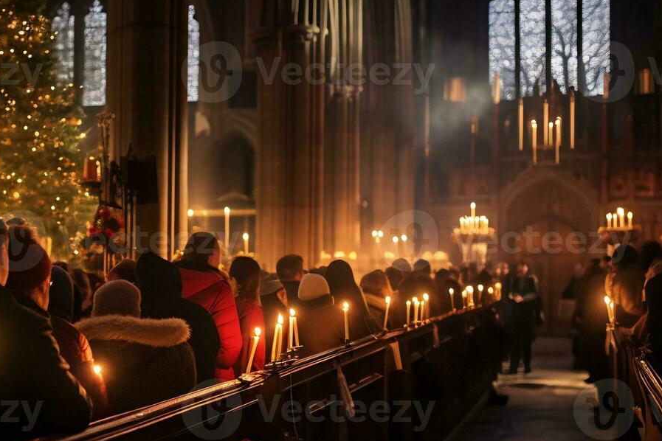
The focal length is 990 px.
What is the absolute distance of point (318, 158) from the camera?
51.9 feet

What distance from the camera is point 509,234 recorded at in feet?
83.0

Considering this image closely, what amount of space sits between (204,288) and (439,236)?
72.1 feet

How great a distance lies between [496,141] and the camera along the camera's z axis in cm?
2584

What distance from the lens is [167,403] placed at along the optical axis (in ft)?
9.41

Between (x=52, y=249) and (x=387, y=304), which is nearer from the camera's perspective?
(x=387, y=304)

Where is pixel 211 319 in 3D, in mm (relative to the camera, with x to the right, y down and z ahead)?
(-534, 443, 4368)

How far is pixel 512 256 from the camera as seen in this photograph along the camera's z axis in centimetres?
2509

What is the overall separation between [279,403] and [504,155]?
22628 mm

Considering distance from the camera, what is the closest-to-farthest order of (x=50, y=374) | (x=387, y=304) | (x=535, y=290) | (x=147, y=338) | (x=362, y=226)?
1. (x=50, y=374)
2. (x=147, y=338)
3. (x=387, y=304)
4. (x=535, y=290)
5. (x=362, y=226)

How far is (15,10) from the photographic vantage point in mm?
14356

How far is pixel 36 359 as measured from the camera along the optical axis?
2359 millimetres

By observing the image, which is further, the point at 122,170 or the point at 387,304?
the point at 122,170

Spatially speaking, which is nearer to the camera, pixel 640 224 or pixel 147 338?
pixel 147 338

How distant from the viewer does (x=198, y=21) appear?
23.6m

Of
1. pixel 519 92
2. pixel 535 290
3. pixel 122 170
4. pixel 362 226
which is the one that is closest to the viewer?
pixel 122 170

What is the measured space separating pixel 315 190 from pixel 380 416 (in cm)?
981

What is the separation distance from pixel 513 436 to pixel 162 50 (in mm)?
5112

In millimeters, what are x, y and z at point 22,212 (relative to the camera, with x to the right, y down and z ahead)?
(-4494, -129, 14133)

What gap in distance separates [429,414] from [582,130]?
18672 millimetres

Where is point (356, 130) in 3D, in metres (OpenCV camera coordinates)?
(0.51, -1.80, 19.88)

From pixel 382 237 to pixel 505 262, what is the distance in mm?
3115

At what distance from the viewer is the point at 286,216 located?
15.5m
